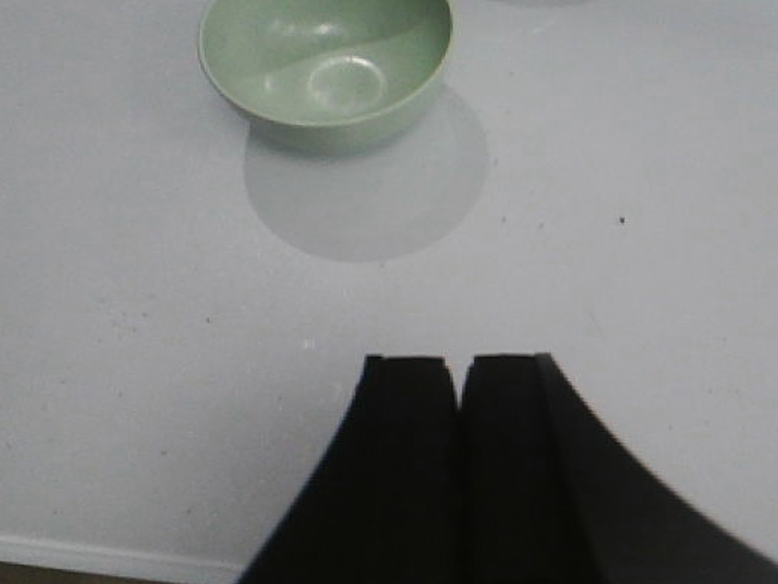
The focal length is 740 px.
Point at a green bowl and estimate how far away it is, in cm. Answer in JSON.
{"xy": [324, 41], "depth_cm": 48.6}
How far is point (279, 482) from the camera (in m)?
0.337
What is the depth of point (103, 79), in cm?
46.4
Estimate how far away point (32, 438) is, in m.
0.346
